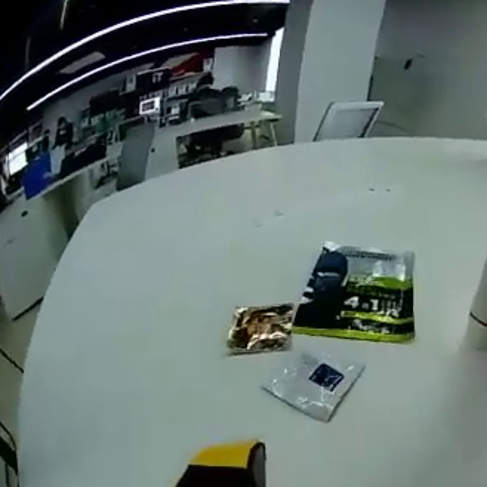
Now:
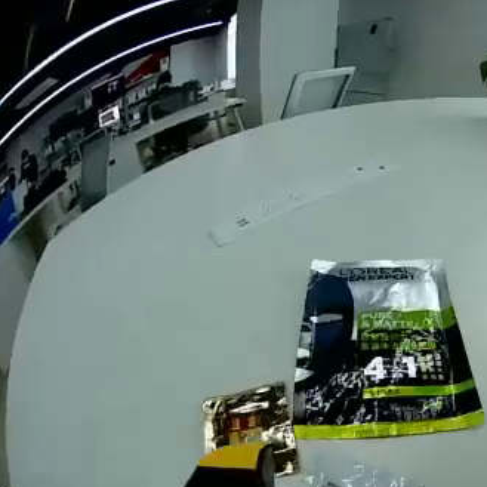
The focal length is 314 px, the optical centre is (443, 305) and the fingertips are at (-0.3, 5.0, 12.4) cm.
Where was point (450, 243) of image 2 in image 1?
[430, 246]
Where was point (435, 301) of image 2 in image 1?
[402, 274]
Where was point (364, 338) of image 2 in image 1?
[349, 286]
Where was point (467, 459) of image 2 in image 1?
[397, 359]
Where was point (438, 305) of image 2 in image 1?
[403, 277]
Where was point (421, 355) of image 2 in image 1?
[383, 300]
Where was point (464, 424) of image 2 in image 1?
[400, 339]
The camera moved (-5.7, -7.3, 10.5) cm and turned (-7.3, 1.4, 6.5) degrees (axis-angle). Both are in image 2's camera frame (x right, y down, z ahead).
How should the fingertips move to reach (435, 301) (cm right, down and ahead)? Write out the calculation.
Match in image 1: (402, 274)
Lens distortion: small
Corrected for the turn = (402, 274) rotated by (7.3, -1.4, -6.5) degrees = (388, 238)
Parallax in y = 238 - 301 = -63 px
Pixels from centre = 238 - 305 = -67 px
Depth = (focal length · move down - pixels from centre · move ahead) / parallax = (314 · (-7.3) - (-67) · 10.5) / (-63) = (-2292.2 - (-703.5)) / (-63) = -1588.7 / (-63) = 25.2 cm
Right of the camera = (x - centre x) · depth / focal length = (435 - 443) · 25.2 / 314 = -0.6 cm
Down from the camera = (y - centre y) · depth / focal length = (301 - 305) · 25.2 / 314 = -0.3 cm
From the fingertips = (right, down, depth) - fingertips = (-0.6, -0.3, 25.2) - (-0.3, 5.0, 12.4) = (-0.3, -5.3, 12.8) cm
Between the fingers? no
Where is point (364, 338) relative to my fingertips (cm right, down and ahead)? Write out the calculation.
Match in image 1: (349, 286)
Lens distortion: small
Corrected for the turn = (349, 286) rotated by (7.3, -1.4, -6.5) degrees = (335, 257)
Parallax in y = 257 - 338 = -81 px
Pixels from centre = 257 - 305 = -48 px
Depth = (focal length · move down - pixels from centre · move ahead) / parallax = (314 · (-7.3) - (-48) · 10.5) / (-81) = (-2292.2 - (-504)) / (-81) = -1788.2 / (-81) = 22.1 cm
Right of the camera ≈ -5.8 cm
Down from the camera ≈ 2.4 cm
From the fingertips = (right, down, depth) - fingertips = (-5.8, 2.4, 22.1) - (-0.3, 5.0, 12.4) = (-5.5, -2.6, 9.7) cm
Between the fingers? no
